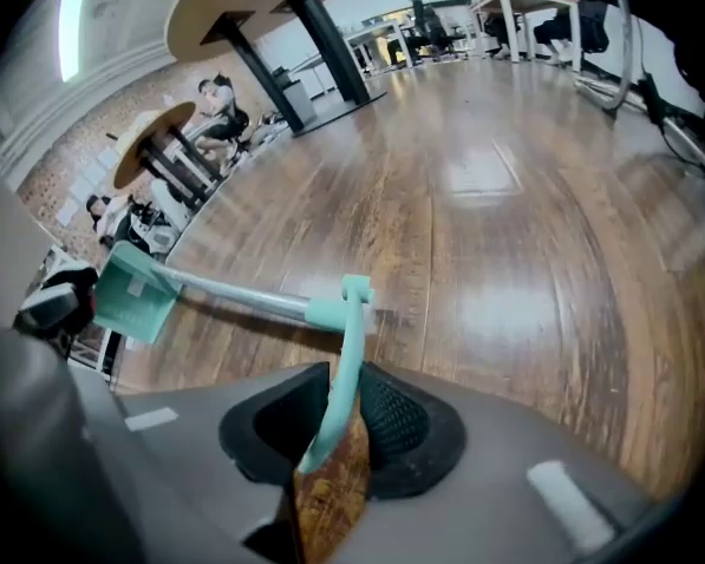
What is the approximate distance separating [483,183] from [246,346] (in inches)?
13.38

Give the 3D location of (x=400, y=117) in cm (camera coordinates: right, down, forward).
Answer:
(12.5, -41.7, 34.3)

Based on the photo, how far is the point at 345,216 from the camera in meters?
0.226

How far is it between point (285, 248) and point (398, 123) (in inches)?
15.46

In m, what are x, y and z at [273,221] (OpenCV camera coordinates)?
(-0.152, -0.117, 0.313)

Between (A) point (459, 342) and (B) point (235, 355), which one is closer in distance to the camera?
(A) point (459, 342)

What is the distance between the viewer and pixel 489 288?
0.384ft

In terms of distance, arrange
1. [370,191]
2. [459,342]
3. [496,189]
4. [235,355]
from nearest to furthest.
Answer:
[459,342], [496,189], [235,355], [370,191]

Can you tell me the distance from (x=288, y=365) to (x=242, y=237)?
314 millimetres

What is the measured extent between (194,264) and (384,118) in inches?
27.93

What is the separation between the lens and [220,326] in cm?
23.3

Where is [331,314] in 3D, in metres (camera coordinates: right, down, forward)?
(-0.015, 0.023, 0.124)

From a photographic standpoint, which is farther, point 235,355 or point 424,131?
point 424,131

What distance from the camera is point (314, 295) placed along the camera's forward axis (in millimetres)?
185

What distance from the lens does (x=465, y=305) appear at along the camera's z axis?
120 millimetres

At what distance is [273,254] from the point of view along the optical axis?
0.842ft

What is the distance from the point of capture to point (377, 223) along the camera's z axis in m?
0.196

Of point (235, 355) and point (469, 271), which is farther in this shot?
point (235, 355)

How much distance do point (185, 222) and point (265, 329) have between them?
1373mm

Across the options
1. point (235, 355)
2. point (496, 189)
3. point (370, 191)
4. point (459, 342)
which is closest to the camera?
point (459, 342)

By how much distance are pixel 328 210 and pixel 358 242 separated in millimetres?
92

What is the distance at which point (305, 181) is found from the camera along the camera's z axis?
34.6 centimetres

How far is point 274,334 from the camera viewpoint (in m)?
0.183
